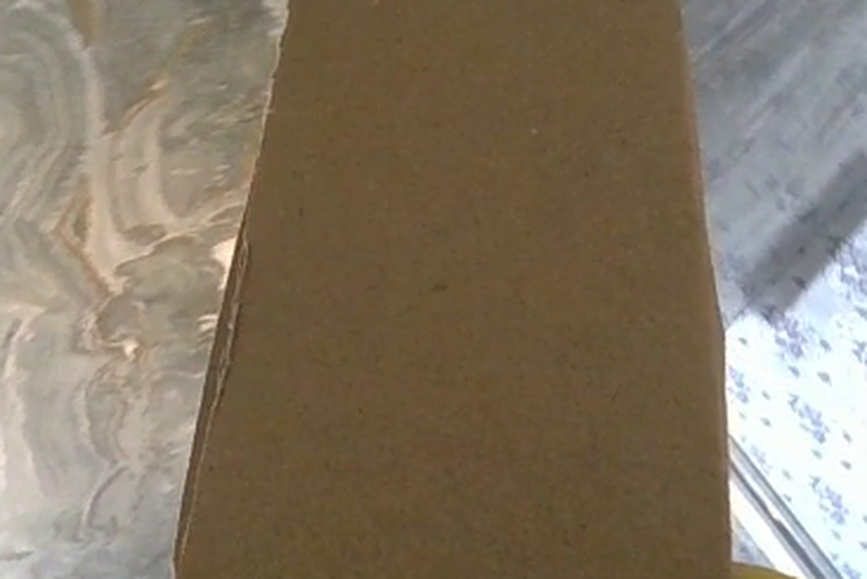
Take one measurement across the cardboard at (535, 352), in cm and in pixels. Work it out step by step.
True size ≈ 4.8 cm
Edges: (218, 351), (719, 354)
Size in the image = √((719 - 218)² + (354 - 351)²) = 501 px
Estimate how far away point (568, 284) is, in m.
0.093
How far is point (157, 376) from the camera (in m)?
0.251
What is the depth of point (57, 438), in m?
0.246
